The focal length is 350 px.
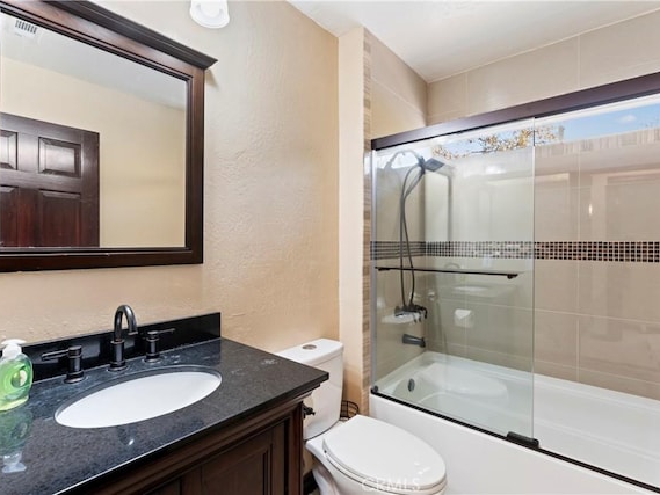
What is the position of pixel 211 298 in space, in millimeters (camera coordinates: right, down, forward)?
(-469, 202, 1354)

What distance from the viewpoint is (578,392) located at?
2042 millimetres

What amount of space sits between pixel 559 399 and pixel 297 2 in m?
2.60

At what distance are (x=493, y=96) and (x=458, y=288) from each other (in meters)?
1.33

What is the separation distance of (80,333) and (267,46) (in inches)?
54.4

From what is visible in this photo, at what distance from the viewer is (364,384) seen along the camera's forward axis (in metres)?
1.95

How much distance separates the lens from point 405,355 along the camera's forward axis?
2.26 m

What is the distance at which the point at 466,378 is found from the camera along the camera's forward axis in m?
2.18

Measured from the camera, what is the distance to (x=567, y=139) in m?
2.11

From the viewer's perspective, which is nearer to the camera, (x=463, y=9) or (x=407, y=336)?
(x=463, y=9)

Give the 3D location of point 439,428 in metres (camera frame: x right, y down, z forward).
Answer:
(0.55, 0.91, 1.76)

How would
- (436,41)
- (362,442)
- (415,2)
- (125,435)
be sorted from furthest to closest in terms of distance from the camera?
(436,41) → (415,2) → (362,442) → (125,435)

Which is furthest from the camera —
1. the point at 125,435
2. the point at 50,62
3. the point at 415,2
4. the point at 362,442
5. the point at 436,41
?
the point at 436,41

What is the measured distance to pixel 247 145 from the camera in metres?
1.48

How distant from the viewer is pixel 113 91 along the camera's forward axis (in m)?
1.10

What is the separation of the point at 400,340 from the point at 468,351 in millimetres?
481

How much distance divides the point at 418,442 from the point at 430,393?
70 cm

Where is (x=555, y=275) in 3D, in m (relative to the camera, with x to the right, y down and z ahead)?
(1.39, 0.17, 2.17)

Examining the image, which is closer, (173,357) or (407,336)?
(173,357)

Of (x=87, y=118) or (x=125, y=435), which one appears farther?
(x=87, y=118)

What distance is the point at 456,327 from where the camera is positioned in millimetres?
2359

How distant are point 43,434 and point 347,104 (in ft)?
6.17

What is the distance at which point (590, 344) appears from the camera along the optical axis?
206 cm
